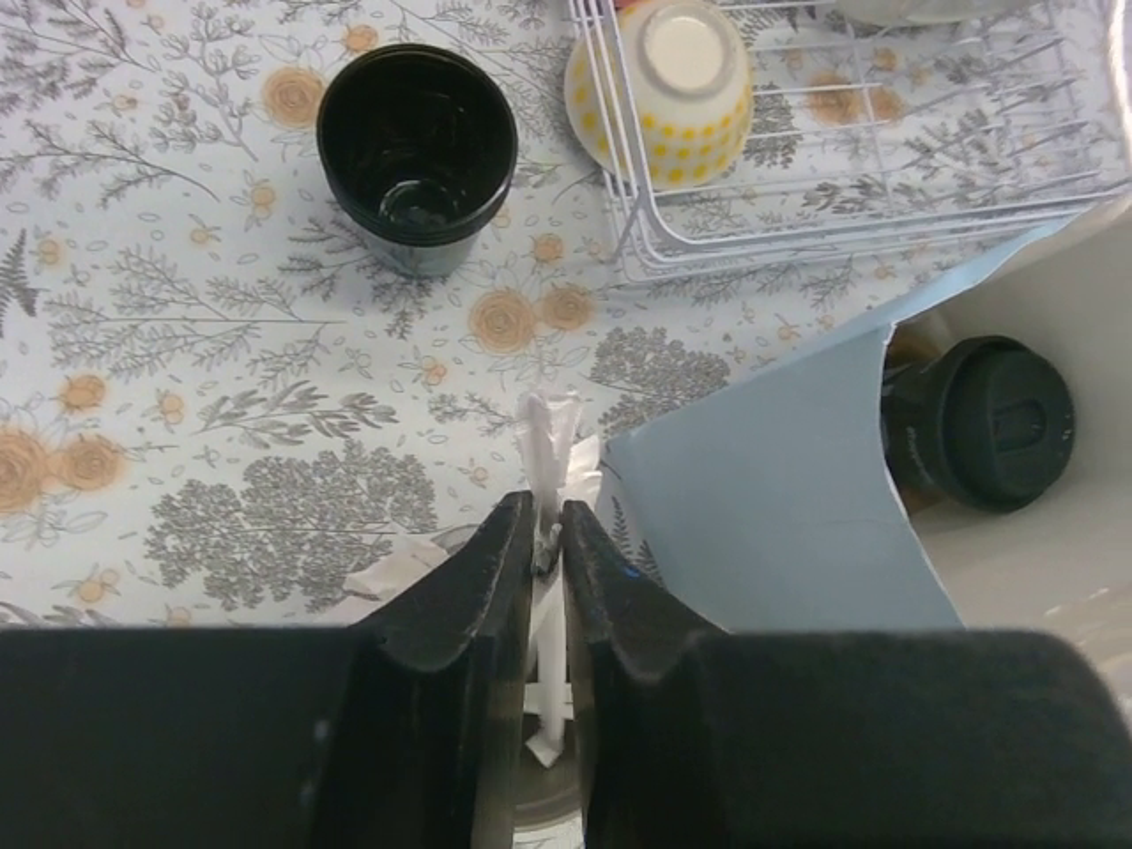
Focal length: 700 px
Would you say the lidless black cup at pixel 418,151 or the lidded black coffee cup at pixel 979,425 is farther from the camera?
lidless black cup
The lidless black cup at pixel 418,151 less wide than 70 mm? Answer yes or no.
No.
